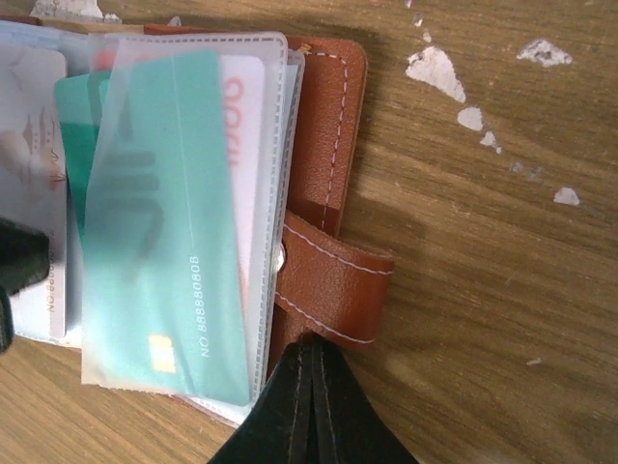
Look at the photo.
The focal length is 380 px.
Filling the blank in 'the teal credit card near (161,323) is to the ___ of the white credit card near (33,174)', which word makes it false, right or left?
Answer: left
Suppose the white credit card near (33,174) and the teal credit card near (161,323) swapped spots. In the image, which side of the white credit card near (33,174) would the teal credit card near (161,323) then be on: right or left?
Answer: left
